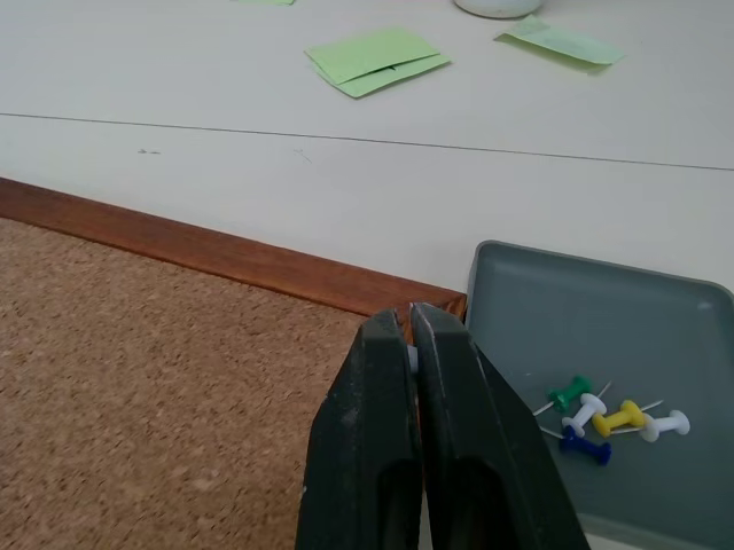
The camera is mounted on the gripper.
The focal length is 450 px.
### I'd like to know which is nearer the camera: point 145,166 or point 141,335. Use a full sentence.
In this photo, of point 145,166 and point 141,335, the one closer to the camera is point 141,335.

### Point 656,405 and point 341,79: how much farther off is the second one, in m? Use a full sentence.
The depth offset of point 341,79 relative to point 656,405 is 0.128 m.

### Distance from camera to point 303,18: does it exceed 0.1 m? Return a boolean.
true

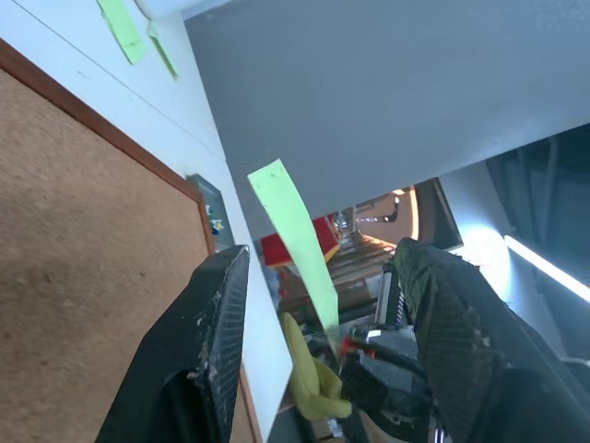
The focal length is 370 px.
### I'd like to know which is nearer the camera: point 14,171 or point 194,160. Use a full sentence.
In this photo, of point 14,171 and point 194,160, the one closer to the camera is point 14,171.

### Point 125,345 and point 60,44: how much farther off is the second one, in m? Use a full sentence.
The depth offset of point 60,44 relative to point 125,345 is 0.062 m.

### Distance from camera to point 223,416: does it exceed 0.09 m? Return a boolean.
false

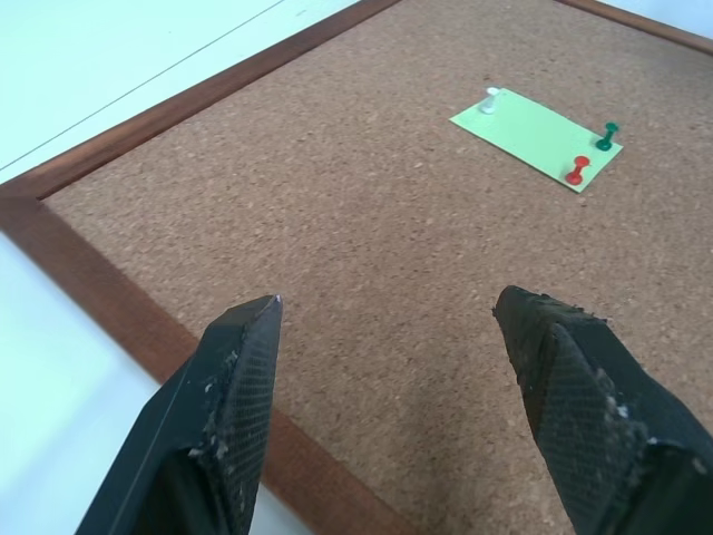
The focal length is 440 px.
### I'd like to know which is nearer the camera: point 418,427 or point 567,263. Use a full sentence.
In this photo, of point 418,427 and point 567,263, the one closer to the camera is point 418,427.

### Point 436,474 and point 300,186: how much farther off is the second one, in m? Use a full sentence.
The depth offset of point 300,186 relative to point 436,474 is 0.068 m.

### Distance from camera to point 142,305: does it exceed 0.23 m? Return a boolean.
false

